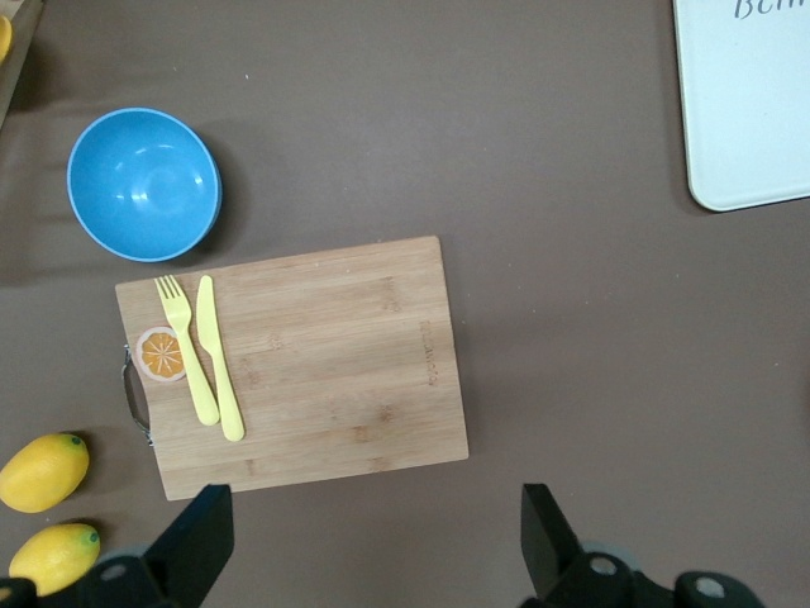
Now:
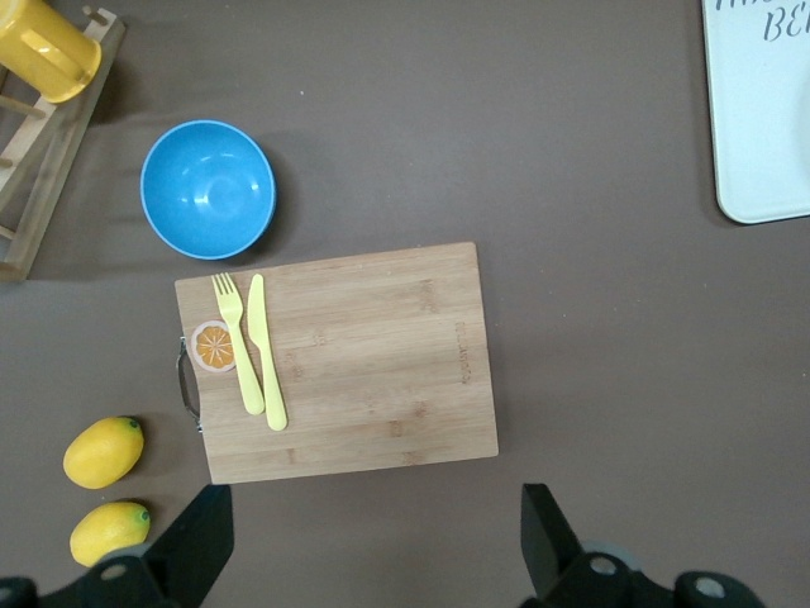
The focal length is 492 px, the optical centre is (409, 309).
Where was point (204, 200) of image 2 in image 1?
[142, 196]
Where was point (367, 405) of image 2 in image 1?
[329, 411]
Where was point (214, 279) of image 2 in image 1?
[158, 282]
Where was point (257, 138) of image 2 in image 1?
[198, 128]
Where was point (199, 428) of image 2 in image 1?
[150, 442]
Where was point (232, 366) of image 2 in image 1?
[182, 375]
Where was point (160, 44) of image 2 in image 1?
[84, 22]
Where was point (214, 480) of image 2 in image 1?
[169, 496]
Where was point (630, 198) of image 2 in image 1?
[600, 186]
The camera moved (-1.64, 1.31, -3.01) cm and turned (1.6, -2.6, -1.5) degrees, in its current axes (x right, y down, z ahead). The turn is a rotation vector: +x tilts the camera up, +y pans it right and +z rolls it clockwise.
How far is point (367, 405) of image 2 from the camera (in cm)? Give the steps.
In image 1: (329, 411)
Lens distortion: small
Corrected for the turn = (329, 411) rotated by (-1.6, 2.6, 1.5) degrees = (349, 423)
Parallax in x = 349 - 367 = -18 px
Pixels from centre = 349 - 409 = -60 px
Depth = (focal length × move right - pixels from centre × move ahead) / parallax = (492 × (-1.64) - (-60) × (-3.01)) / (-18) = (-806.88 - 180.6) / (-18) = -987.48 / (-18) = 54.9 cm
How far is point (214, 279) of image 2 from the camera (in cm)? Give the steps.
In image 1: (158, 282)
Lens distortion: small
Corrected for the turn = (158, 282) rotated by (-1.6, 2.6, 1.5) degrees = (186, 290)
Parallax in x = 186 - 214 = -28 px
Pixels from centre = 186 - 409 = -223 px
Depth = (focal length × move right - pixels from centre × move ahead) / parallax = (492 × (-1.64) - (-223) × (-3.01)) / (-28) = (-806.88 - 671.23) / (-28) = -1478.11 / (-28) = 52.8 cm
